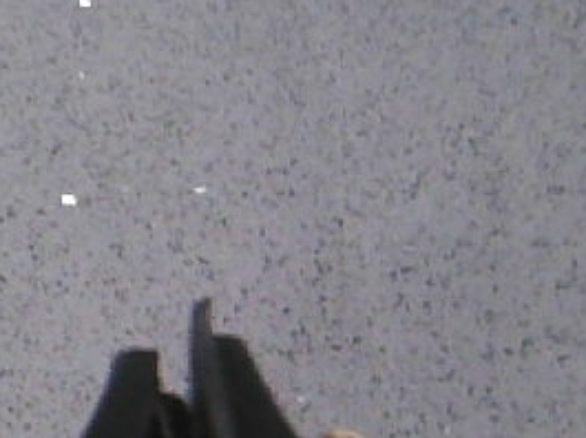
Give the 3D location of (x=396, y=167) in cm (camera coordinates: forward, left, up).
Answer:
(40.9, -3.8, 1.9)

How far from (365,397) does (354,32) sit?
0.17 meters

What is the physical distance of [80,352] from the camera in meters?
0.38

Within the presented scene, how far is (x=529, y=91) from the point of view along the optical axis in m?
0.42

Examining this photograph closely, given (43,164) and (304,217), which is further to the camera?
(43,164)

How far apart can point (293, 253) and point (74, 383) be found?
89mm

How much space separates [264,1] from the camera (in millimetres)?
475

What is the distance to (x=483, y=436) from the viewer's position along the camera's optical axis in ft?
1.13

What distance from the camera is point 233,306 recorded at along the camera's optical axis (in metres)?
0.38

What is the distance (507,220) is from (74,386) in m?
0.16

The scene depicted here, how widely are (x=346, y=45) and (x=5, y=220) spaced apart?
0.513 ft

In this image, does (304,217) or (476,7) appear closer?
(304,217)

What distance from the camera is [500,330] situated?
0.36m

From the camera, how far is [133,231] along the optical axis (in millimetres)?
409

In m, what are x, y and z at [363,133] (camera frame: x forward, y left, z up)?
(0.422, -0.027, 0.033)

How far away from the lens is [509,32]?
44.2 centimetres

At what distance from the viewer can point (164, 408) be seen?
0.10 metres

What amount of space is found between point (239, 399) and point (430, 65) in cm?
35.2

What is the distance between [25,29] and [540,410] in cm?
28.2

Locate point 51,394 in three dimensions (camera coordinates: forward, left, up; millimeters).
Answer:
(371, 82, -60)

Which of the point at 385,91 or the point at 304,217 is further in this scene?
the point at 385,91
